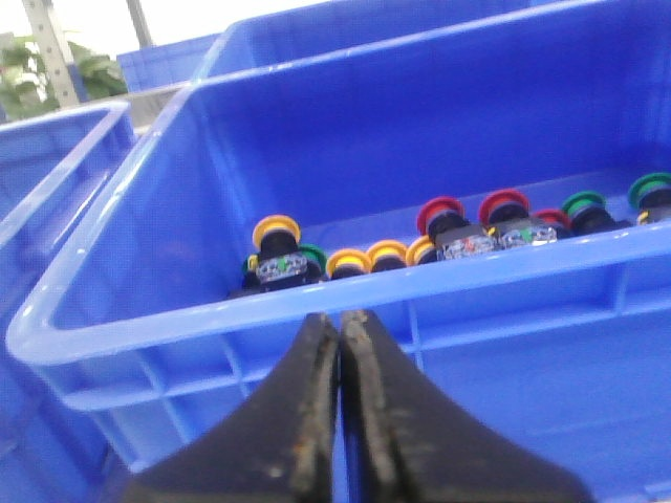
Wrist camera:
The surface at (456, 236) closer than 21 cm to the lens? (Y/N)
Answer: N
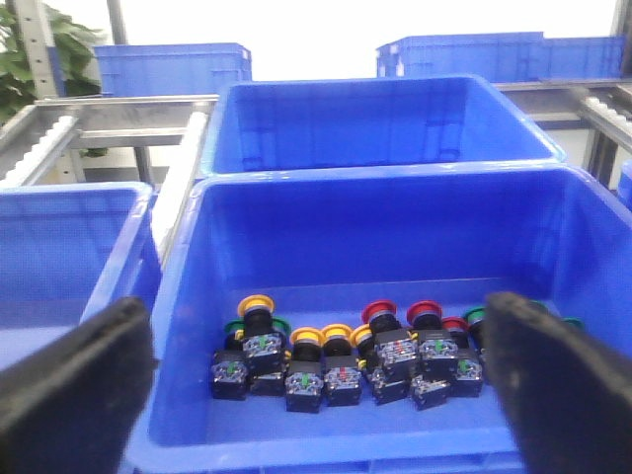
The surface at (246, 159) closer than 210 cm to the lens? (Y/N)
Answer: Y
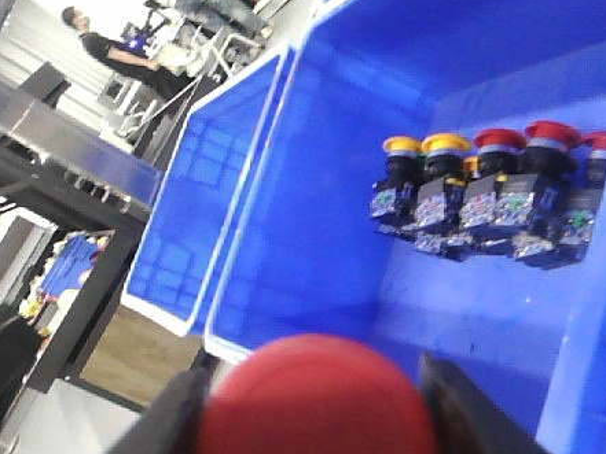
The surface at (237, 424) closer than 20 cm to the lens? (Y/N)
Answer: Y
